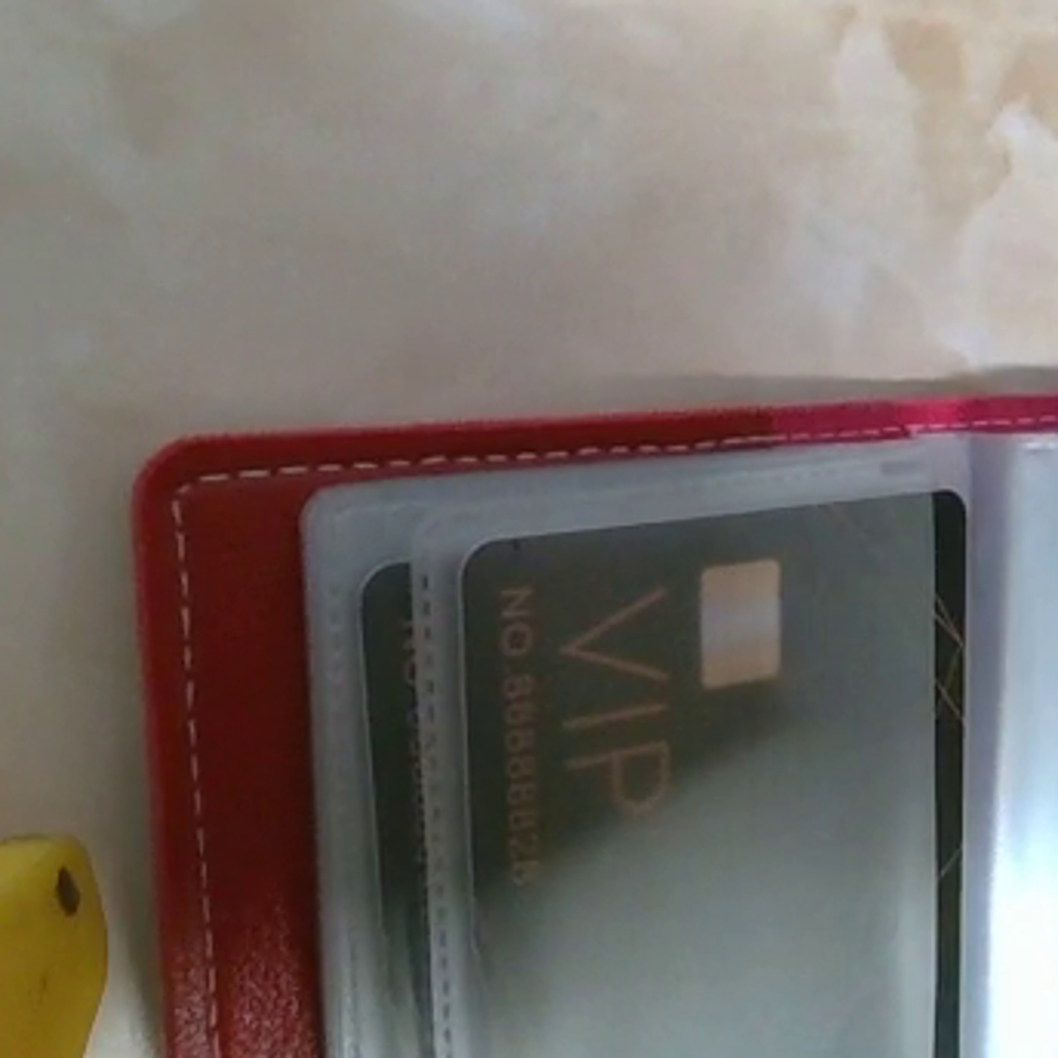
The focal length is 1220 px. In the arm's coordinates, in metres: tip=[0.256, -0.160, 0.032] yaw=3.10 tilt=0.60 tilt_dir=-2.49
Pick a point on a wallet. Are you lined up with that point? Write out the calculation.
Wallet: at (644, 785)
Spot straight below the gripper: (513, 841)
Gap right in the picture ≈ 0.014 m
Gap up in the picture ≈ 0.003 m
Picture right, in the arm's axes = (cos(yaw), sin(yaw)) = (cos(3.10), sin(3.10)) = (-0.999, 0.042)
Picture up, in the arm's axes = (-sin(yaw), cos(yaw)) = (-0.042, -0.999)
Move = gap right · picture right + gap up · picture up = 0.014 · (-0.999, 0.042) + 0.003 · (-0.042, -0.999) = (-0.014, -0.002) m
Target = tip + move = (0.256, -0.160) + (-0.014, -0.002) = (0.242, -0.162) m
Distance to move = √((-0.014)² + (-0.002)²) = 0.014 m
Lined up (within 0.02 m)? 0.014 < 0.02, so yes
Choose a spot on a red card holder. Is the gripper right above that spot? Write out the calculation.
Red card holder: at (219, 579)
Spot straight below the gripper: (513, 841)
Gap right in the picture ≈ -0.024 m
Gap up in the picture ≈ 0.024 m
Picture right, in the arm's axes = (cos(yaw), sin(yaw)) = (cos(3.10), sin(3.10)) = (-0.999, 0.042)
Picture up, in the arm's axes = (-sin(yaw), cos(yaw)) = (-0.042, -0.999)
Move = gap right · picture right + gap up · picture up = -0.024 · (-0.999, 0.042) + 0.024 · (-0.042, -0.999) = (0.023, -0.025) m
Target = tip + move = (0.256, -0.160) + (0.023, -0.025) = (0.279, -0.185) m
Distance to move = √(0.023² + (-0.025)²) = 0.034 m
Lined up (within 0.02 m)? 0.034 ≥ 0.02, so no
